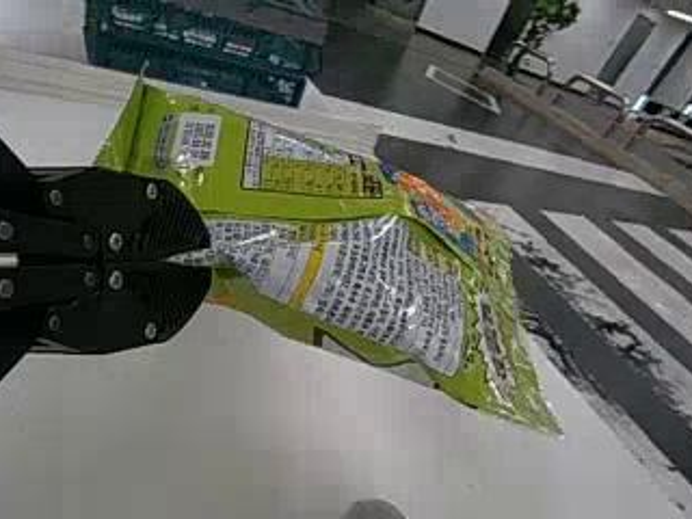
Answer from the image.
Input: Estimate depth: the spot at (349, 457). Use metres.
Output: Looks like 0.30 m.
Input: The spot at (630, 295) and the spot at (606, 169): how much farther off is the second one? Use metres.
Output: Roughly 2.74 m.
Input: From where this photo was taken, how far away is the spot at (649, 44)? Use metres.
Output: That's 11.13 m.
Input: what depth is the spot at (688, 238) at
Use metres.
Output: I'd estimate 4.31 m.
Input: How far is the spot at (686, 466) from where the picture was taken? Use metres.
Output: Around 1.64 m.
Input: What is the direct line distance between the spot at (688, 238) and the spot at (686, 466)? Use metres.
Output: I get 3.46 m.
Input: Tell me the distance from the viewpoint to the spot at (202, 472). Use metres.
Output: About 0.26 m.
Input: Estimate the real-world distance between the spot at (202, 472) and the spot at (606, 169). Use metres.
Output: About 6.18 m, straight-line.
